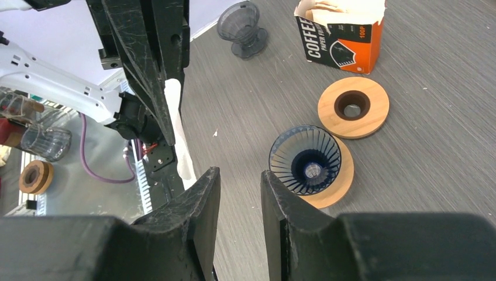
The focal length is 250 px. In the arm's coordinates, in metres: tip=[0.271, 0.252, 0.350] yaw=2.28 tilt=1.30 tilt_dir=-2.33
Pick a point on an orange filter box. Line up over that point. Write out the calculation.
Orange filter box: at (342, 35)
Spot straight below the gripper: (312, 226)
Error right in the picture ≈ 0.096 m
Error up in the picture ≈ 0.290 m
Picture right, in the arm's axes = (cos(yaw), sin(yaw)) = (cos(2.28), sin(2.28)) = (-0.651, 0.759)
Picture up, in the arm's axes = (-sin(yaw), cos(yaw)) = (-0.759, -0.651)
Move = error right × picture right + error up × picture up = 0.096 × (-0.651, 0.759) + 0.290 × (-0.759, -0.651) = (-0.283, -0.116) m
Target = tip + move = (0.271, 0.252) + (-0.283, -0.116) = (-0.012, 0.136) m
Length of the move = √((-0.283)² + (-0.116)²) = 0.306 m
Lined up to begin with (within 0.02 m)? 0.306 ≥ 0.02, so no
